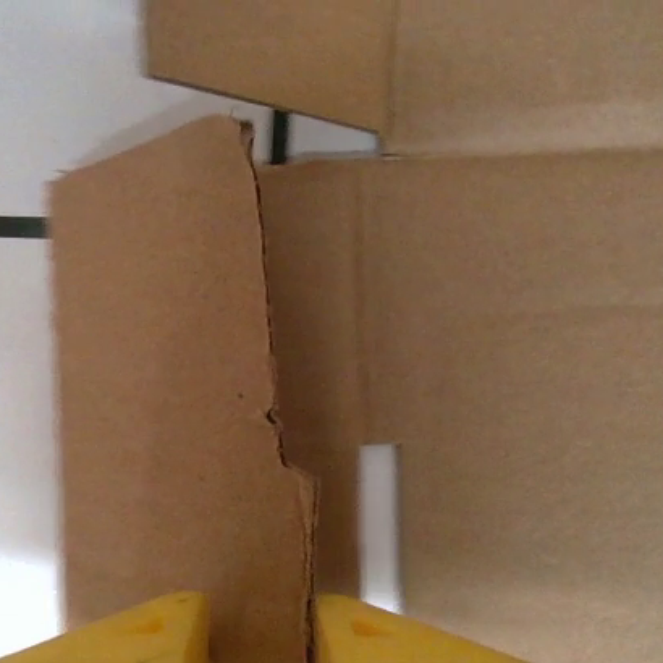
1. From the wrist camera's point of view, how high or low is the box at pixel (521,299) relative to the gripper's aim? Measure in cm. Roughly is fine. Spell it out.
up: four centimetres
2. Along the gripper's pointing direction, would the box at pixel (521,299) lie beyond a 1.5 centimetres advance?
yes
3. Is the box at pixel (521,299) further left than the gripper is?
no
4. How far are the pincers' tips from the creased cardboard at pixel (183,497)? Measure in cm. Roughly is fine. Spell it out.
two centimetres
